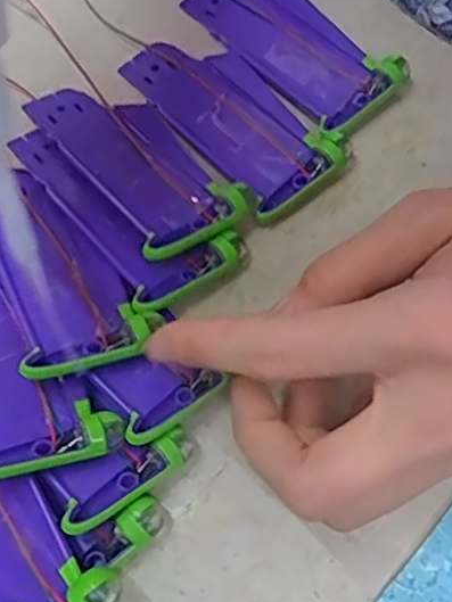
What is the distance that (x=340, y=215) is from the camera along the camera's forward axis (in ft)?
0.822

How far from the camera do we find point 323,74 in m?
0.267

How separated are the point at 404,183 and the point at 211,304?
0.085 m

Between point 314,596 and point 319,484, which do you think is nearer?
point 319,484

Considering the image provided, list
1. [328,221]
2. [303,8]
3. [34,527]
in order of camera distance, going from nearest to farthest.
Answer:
[34,527], [328,221], [303,8]

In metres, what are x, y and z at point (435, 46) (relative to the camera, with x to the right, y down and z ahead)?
(0.083, -0.101, 0.275)

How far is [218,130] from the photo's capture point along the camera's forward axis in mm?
261

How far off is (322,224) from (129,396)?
9.3 cm

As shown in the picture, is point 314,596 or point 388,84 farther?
point 388,84

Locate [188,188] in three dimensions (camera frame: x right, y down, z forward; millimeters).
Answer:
(-13, -39, 245)

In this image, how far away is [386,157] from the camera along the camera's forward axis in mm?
258

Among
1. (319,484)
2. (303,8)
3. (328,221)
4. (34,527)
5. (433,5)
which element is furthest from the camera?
(433,5)

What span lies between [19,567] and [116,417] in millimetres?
50

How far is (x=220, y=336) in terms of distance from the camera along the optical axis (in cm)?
18.6

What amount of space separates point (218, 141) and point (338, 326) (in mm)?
113

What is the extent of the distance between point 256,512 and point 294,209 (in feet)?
0.350

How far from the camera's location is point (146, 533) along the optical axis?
20.3 cm

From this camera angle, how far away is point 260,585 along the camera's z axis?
0.202m

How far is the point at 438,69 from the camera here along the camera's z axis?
0.891 ft

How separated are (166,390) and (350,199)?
0.322 ft

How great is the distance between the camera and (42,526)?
19.5 centimetres

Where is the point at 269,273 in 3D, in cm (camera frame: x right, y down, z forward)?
(1.5, -0.9, 24.2)

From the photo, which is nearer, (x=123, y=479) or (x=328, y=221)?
(x=123, y=479)
